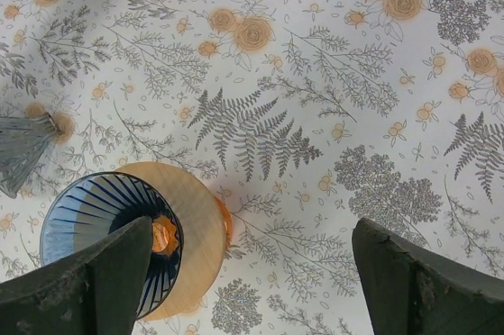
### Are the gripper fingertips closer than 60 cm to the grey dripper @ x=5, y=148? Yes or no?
Yes.

